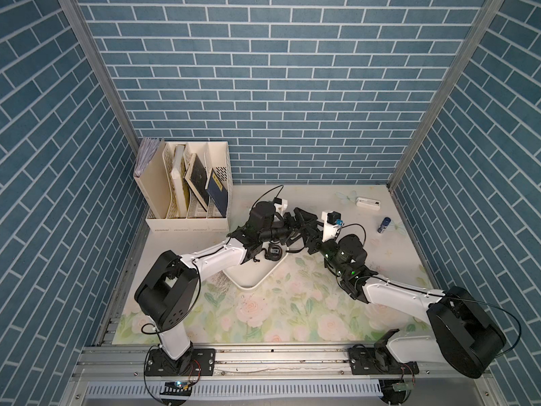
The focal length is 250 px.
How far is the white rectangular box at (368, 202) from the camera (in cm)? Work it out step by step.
Edges: (355, 200), (380, 205)
Physical size ≈ 11.5 cm
Size in the image = √((380 - 355)² + (205 - 200)²) = 25 px
Distance = focal length × physical size / size in the image = 250 × 11.5 / 25 = 115.0 cm
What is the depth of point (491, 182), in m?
0.729
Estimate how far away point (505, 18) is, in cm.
69.3
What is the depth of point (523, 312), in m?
0.644
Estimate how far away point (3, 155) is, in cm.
53.7
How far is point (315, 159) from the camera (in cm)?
115.9
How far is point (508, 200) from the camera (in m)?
0.681
